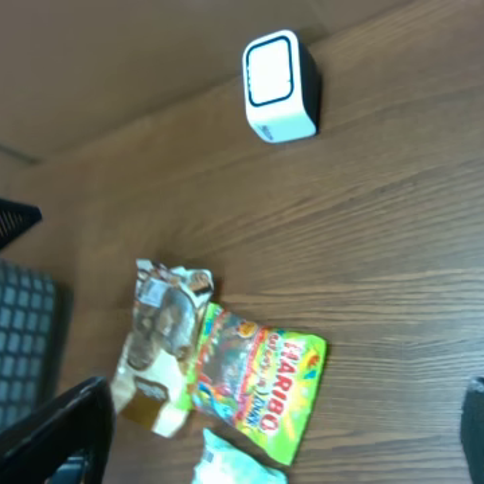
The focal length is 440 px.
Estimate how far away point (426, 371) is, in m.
0.441
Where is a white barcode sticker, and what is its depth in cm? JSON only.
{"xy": [156, 287], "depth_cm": 63.8}
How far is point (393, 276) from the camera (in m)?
0.489
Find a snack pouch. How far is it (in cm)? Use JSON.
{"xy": [254, 375], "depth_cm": 51.9}
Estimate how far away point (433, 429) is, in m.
0.423
